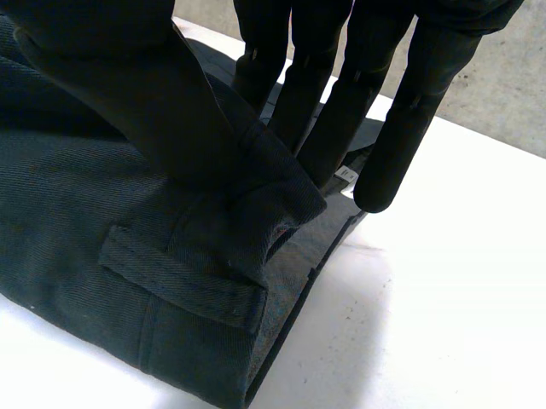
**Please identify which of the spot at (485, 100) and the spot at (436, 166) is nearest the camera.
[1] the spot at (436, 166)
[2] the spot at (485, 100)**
[1] the spot at (436, 166)

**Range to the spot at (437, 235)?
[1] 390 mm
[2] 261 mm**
[2] 261 mm

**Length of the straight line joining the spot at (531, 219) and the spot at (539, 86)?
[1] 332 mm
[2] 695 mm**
[1] 332 mm

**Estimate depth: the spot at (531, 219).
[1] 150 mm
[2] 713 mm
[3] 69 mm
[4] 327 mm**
[4] 327 mm

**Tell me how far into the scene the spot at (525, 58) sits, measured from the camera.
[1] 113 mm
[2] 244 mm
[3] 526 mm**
[3] 526 mm

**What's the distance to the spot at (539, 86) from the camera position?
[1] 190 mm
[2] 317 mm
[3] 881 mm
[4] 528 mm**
[4] 528 mm

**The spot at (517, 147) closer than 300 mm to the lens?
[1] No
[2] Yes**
[1] No

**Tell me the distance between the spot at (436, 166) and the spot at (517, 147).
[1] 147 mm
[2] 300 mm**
[2] 300 mm

